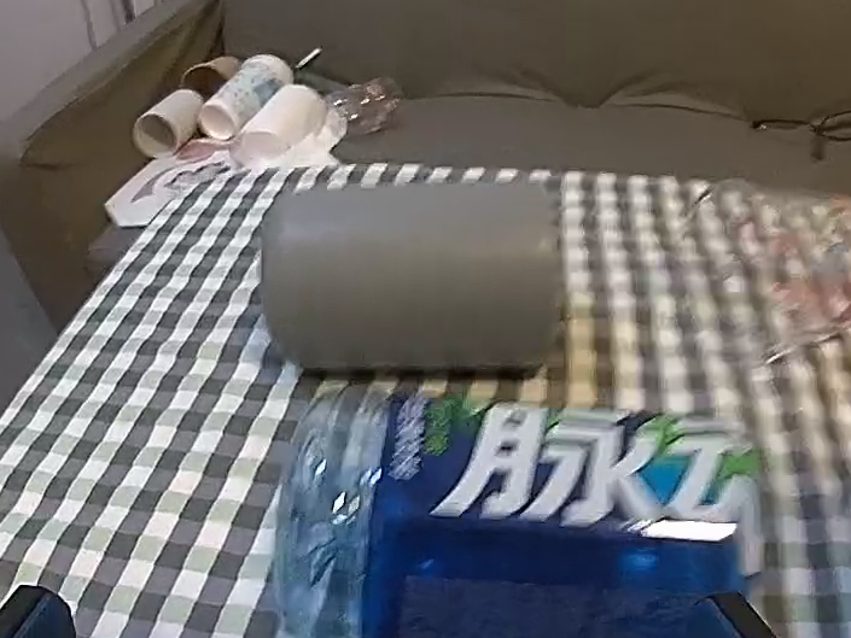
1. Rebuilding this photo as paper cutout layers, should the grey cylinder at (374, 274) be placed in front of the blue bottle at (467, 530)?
no
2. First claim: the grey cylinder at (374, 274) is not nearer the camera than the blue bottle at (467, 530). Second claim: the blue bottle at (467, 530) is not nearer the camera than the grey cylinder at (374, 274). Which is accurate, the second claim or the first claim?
the first claim
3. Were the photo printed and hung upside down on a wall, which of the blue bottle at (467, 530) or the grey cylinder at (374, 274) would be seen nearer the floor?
the grey cylinder
